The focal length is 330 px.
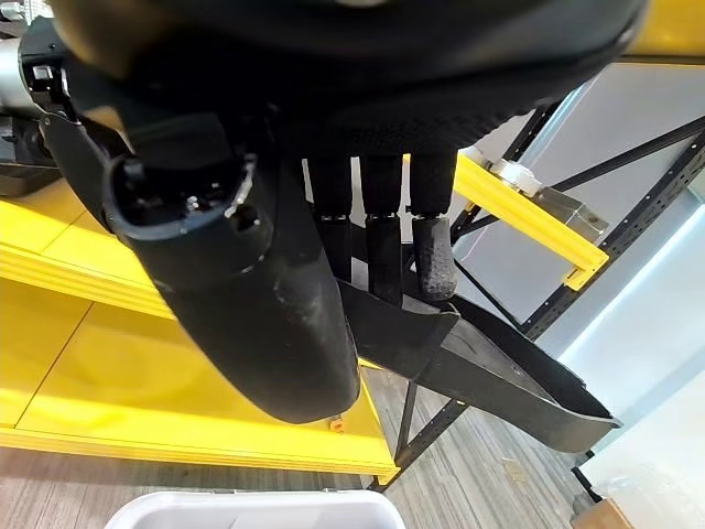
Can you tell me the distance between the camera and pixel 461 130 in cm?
6.3

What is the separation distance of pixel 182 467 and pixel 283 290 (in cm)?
87.2

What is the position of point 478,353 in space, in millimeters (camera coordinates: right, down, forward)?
(77, 48, 203)

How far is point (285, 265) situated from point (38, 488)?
2.811 ft

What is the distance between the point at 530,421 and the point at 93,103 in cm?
21.8

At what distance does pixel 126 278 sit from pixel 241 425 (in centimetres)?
43.1

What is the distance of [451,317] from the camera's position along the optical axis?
124 millimetres

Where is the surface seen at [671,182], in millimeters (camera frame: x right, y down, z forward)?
(604, -175, 629)

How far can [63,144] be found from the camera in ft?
0.588

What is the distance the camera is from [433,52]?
45 millimetres

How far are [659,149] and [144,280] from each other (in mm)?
894

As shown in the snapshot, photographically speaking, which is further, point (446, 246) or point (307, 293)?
point (446, 246)

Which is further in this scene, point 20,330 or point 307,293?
point 20,330

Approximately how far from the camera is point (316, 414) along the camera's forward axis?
0.087 meters

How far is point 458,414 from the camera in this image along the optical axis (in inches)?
30.04

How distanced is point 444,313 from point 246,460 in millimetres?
695

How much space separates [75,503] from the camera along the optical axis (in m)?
0.601

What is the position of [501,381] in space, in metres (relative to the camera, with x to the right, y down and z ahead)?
(0.070, 0.050, 0.156)

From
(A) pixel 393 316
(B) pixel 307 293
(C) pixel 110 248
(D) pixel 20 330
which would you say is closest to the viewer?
(B) pixel 307 293

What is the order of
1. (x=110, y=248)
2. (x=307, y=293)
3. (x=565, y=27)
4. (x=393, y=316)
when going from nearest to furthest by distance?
1. (x=565, y=27)
2. (x=307, y=293)
3. (x=393, y=316)
4. (x=110, y=248)

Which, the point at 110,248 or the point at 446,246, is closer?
the point at 446,246

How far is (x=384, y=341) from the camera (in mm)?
120

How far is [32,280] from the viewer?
390 mm
